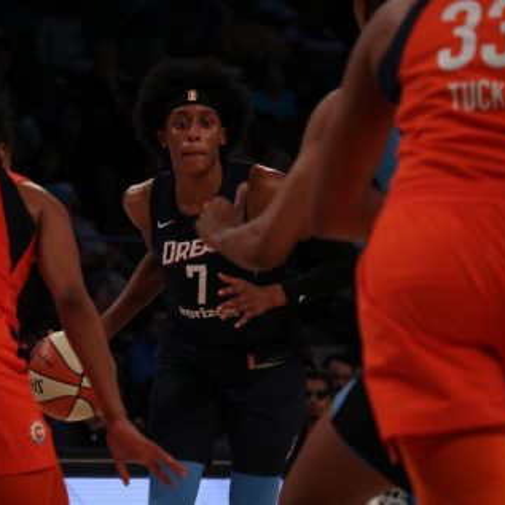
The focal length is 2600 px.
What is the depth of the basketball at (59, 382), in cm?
886.2
